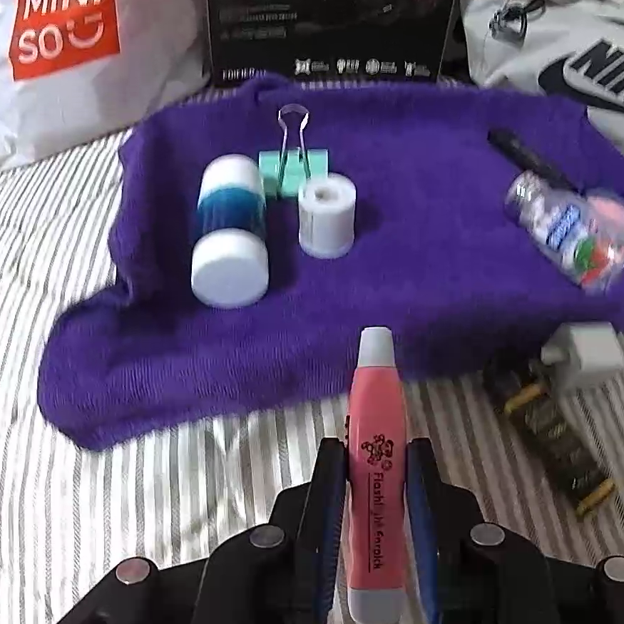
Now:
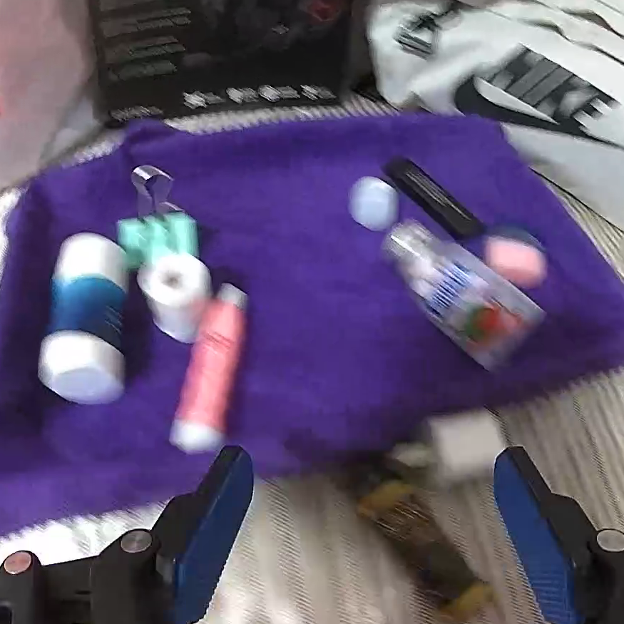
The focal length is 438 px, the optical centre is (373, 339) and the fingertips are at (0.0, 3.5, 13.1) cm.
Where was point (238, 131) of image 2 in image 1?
[355, 89]
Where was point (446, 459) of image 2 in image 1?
[578, 358]
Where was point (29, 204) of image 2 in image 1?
[155, 133]
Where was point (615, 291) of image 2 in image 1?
out of view
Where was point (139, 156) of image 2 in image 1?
[265, 101]
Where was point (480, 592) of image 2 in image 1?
[607, 490]
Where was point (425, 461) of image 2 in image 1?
[559, 360]
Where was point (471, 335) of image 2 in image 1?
[581, 265]
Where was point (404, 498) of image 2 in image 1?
[542, 399]
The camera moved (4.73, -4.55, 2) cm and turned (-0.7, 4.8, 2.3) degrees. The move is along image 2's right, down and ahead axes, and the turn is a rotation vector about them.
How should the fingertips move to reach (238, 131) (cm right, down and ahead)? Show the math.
In image 1: (355, 89)
Lens distortion: too large to triangulate
Depth ≈ 25.0 cm
Right of the camera ≈ -8.7 cm
Down from the camera ≈ -13.4 cm
From the fingertips = (right, down, depth) − fingertips = (-8.7, -13.4, 25.0) − (0.0, 3.5, 13.1) = (-8.7, -16.9, 11.9) cm
Would closing now pinch that exact spot? no
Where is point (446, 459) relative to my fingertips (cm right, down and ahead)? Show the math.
In image 1: (578, 358)
Lens distortion: large, but it mostly cancels out here
With the camera's turn undone = (578, 358) rotated by (0.7, -4.8, -2.3) degrees = (535, 345)
Disparity in y = 345 − 459 = -114 px
Pixels from centre = 345 − 339 = 6 px
Depth = (focal length × move down − pixels from centre × move ahead) / disparity = (438 × (-4.55) − 6 × 2) / (-114) = (-1992.9 − 12) / (-114) = -2004.9 / (-114) = 17.6 cm
Right of the camera ≈ 3.0 cm
Down from the camera ≈ 5.0 cm
From the fingertips = (right, down, depth) − fingertips = (3.0, 5.0, 17.6) − (0.0, 3.5, 13.1) = (3.0, 1.5, 4.5) cm
Would closing now pinch that exact spot? no
